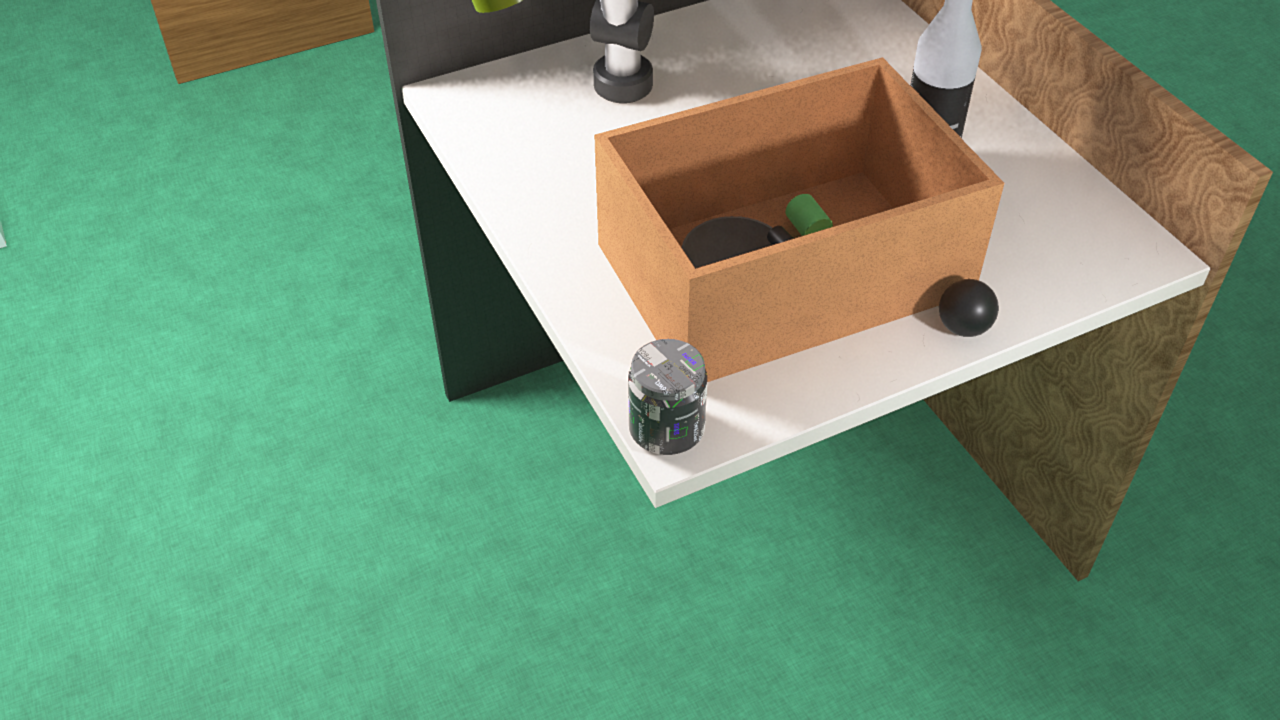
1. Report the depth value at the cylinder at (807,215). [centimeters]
158
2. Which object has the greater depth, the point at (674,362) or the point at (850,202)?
point at (850,202)
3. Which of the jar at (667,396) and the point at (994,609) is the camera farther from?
point at (994,609)
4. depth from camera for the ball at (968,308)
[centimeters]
144
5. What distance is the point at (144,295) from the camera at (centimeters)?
251
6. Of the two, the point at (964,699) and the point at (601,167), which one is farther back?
point at (964,699)
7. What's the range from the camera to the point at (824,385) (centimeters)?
144
